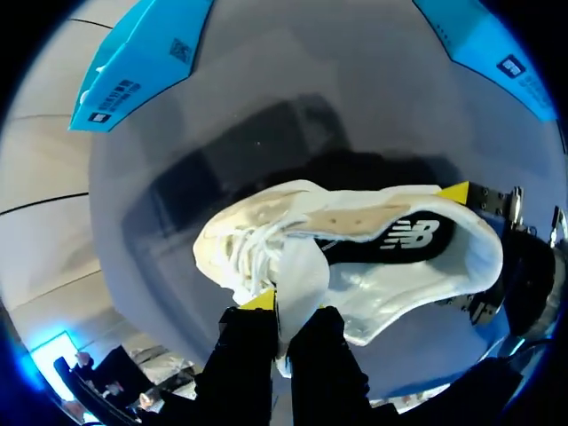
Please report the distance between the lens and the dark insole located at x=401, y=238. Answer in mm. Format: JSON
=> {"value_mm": 146}
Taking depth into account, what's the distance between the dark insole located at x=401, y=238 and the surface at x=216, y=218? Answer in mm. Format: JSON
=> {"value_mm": 176}
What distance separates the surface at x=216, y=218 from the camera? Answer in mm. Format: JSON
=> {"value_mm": 176}
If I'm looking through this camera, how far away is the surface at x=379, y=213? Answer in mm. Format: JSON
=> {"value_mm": 99}
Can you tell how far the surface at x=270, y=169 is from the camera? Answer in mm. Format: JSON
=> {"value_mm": 207}
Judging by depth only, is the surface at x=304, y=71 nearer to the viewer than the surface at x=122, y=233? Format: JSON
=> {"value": true}
